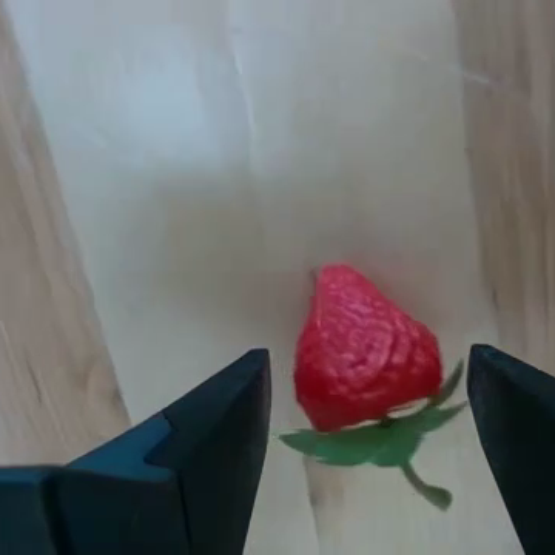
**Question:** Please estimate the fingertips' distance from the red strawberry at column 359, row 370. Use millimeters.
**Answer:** about 15 mm

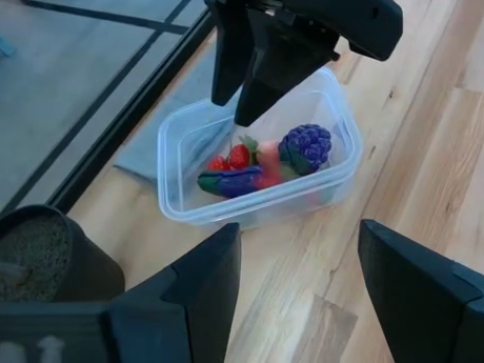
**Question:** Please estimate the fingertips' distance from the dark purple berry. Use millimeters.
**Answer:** about 220 mm

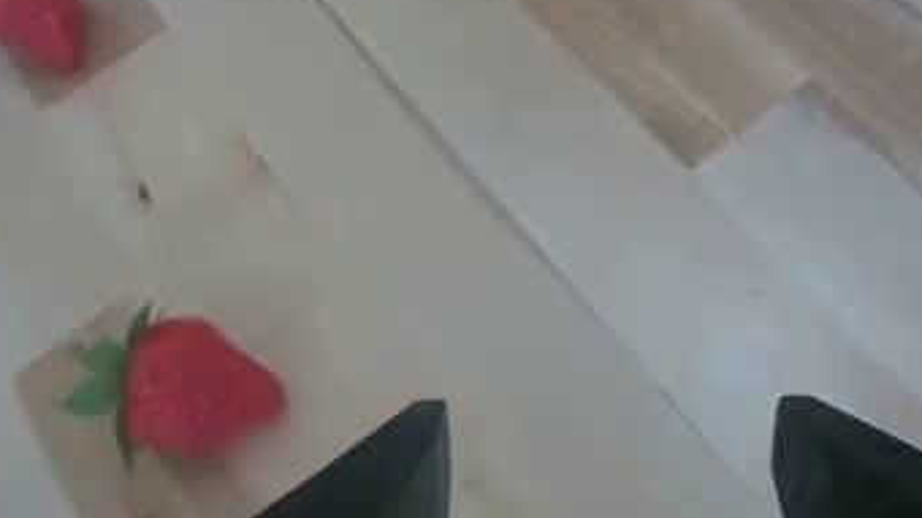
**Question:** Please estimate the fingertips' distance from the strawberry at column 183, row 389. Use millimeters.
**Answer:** about 131 mm

